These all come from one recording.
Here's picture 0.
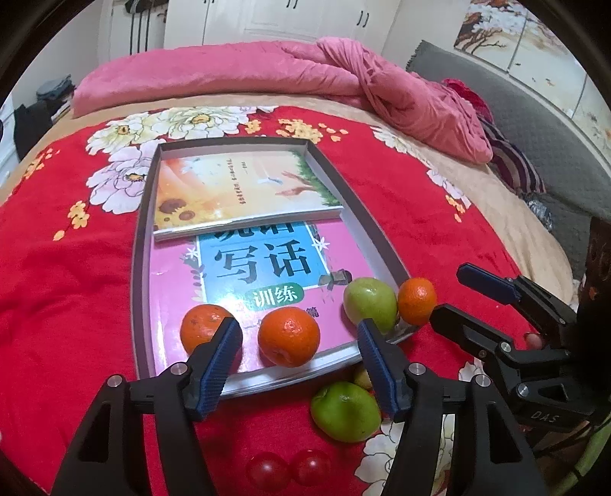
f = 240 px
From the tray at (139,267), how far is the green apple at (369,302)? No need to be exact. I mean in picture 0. around 18 centimetres
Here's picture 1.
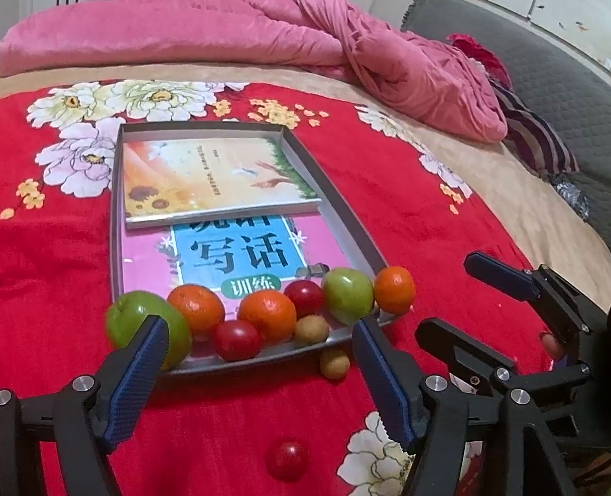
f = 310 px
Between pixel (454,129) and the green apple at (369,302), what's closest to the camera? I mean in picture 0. the green apple at (369,302)
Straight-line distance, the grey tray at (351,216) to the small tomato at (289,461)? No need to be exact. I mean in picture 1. around 23 centimetres
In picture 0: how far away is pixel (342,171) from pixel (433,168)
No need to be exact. around 25 centimetres
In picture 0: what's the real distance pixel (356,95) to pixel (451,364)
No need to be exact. around 80 centimetres
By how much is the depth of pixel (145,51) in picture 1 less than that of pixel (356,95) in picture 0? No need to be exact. 13 centimetres
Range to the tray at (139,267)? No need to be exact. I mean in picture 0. around 15 centimetres
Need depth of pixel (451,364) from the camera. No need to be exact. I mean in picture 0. around 18 centimetres
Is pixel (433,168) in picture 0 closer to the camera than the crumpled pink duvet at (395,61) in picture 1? yes
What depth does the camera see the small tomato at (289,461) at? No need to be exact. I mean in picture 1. around 16 centimetres
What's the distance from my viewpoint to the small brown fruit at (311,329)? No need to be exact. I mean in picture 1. around 22 centimetres
